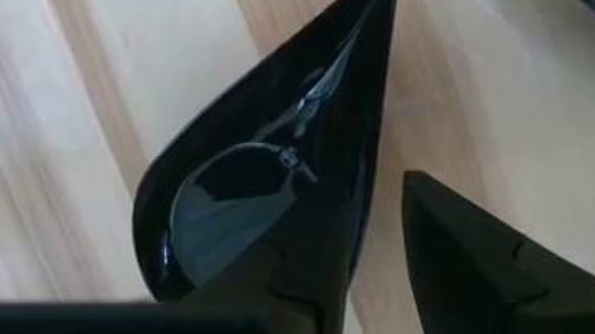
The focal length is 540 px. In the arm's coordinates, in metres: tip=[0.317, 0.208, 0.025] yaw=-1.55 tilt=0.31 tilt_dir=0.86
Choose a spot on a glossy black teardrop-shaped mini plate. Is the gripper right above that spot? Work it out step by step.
Glossy black teardrop-shaped mini plate: at (278, 145)
Where the gripper would land: (383, 174)
Error right in the image ≈ -0.021 m
Error up in the image ≈ 0.008 m
Image right, in the arm's axes = (cos(yaw), sin(yaw)) = (cos(-1.55), sin(-1.55)) = (0.021, -1.000)
Image up, in the arm's axes = (-sin(yaw), cos(yaw)) = (1.000, 0.021)
Move = error right × image right + error up × image up = -0.021 × (0.021, -1.000) + 0.008 × (1.000, 0.021) = (0.008, 0.021) m
Target = tip + move = (0.317, 0.208) + (0.008, 0.021) = (0.325, 0.229) m
Distance to move = √(0.008² + 0.021²) = 0.022 m
Lined up (within 0.02 m)? 0.022 ≥ 0.02, so no
